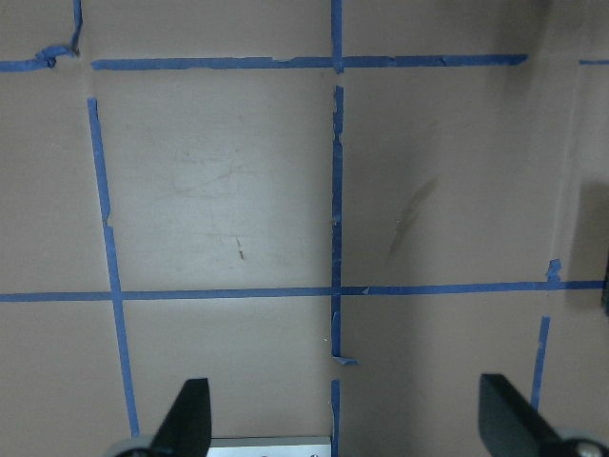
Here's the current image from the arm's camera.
Give the depth of the point at (182, 71) relative to the camera.
Answer: 42.4 centimeters
whether the point at (446, 361) is farther from the viewer than the point at (568, 98)
True or false?
Answer: true
Find the distance between the point at (186, 19) and the camera.
Answer: 41.2 centimeters
Could you estimate how far the point at (468, 197) is from the camera?
Answer: 46.4 centimeters
Checking: how far is the point at (47, 228) from my camera right now?
Answer: 46.2 centimeters
